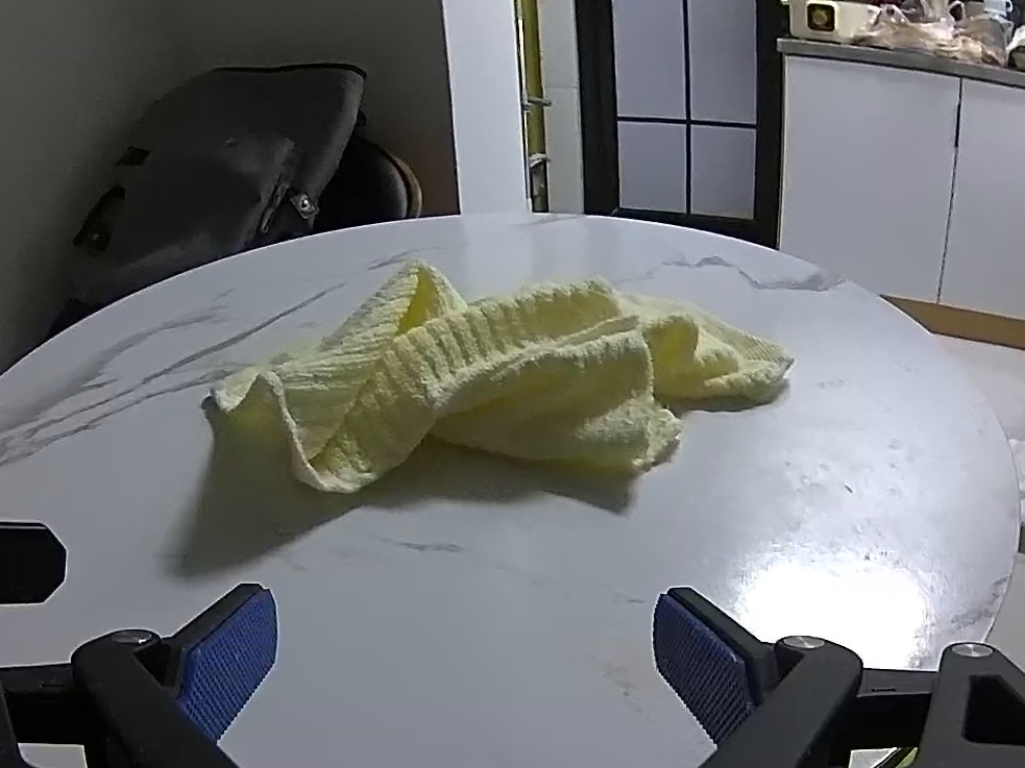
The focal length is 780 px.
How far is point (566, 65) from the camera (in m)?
2.497
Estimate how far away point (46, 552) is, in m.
0.160
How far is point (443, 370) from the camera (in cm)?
31.1
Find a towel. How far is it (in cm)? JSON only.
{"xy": [545, 371], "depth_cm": 30.2}
